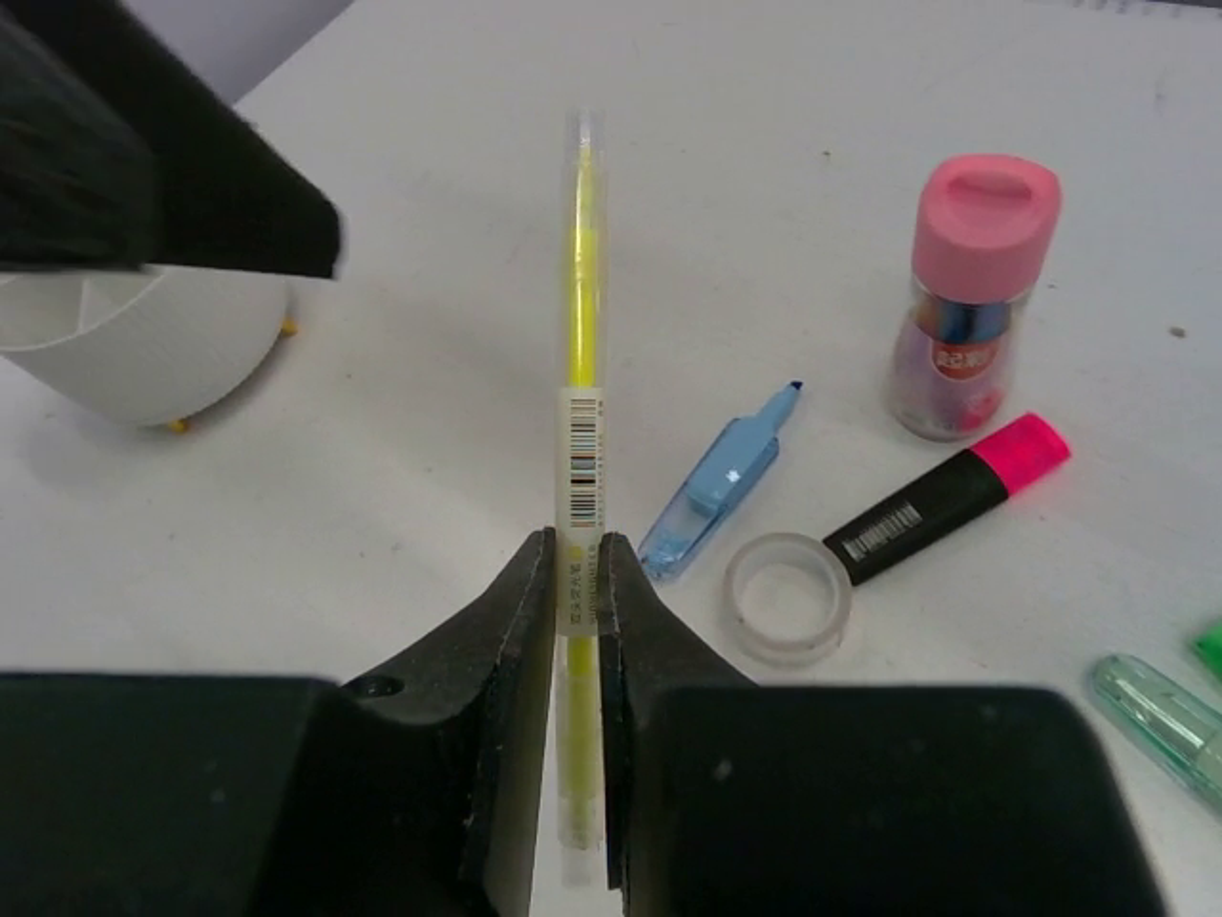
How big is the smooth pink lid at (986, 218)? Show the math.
Actual size ~ 4.6 cm
Endpoints: (970, 302), (999, 156)
Apparent size = sqrt((999 - 970)**2 + (302 - 156)**2) = 149 px
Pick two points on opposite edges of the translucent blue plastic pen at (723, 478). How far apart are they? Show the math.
Actual size ~ 2.6 cm
Endpoints: (701, 460), (746, 496)
Apparent size = sqrt((746 - 701)**2 + (496 - 460)**2) = 58 px
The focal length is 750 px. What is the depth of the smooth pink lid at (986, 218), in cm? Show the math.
Depth = focal length * actual size / apparent size = 750 * 4.6 / 149 = 23.2 cm
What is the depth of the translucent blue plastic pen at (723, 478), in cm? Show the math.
Depth = focal length * actual size / apparent size = 750 * 2.6 / 58 = 33.6 cm
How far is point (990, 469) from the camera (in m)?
0.303
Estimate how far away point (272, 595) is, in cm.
37.9
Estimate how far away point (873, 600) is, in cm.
30.4
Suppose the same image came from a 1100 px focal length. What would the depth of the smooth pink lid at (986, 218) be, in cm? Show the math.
Depth = focal length * actual size / apparent size = 1100 * 4.6 / 149 = 34.0 cm
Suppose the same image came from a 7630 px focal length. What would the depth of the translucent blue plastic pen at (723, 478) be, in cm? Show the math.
Depth = focal length * actual size / apparent size = 7630 * 2.6 / 58 = 342.0 cm
